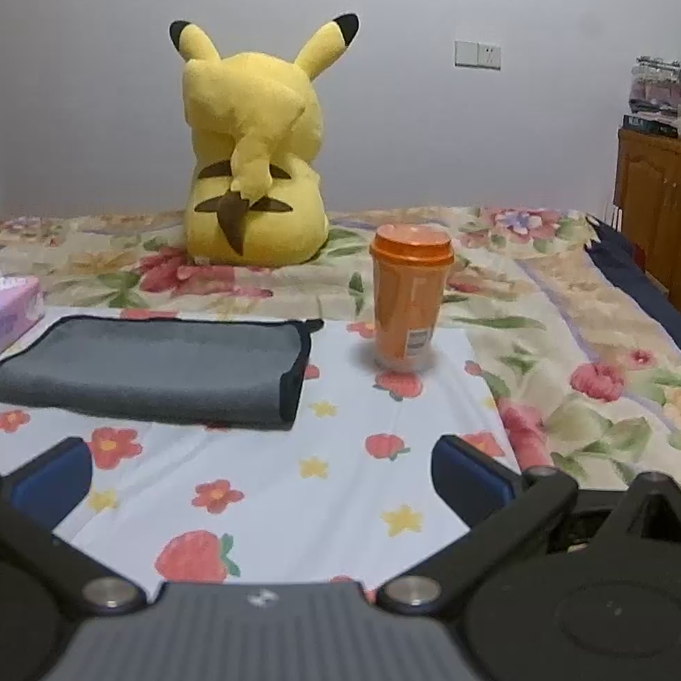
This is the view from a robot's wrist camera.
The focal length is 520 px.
The orange cup stays where it is. Does the yellow plush toy need to be moved left or right to reach it?
A: right B: left
A
Measured from the orange cup, is the yellow plush toy up or down in the camera frame?
A: up B: down
A
Is the orange cup narrow enough for fingers limited to a 3cm opening?
A: Yes B: No
B
Toward the yellow plush toy: does the orange cup go closer to the camera or farther from the camera?
A: farther B: closer
A
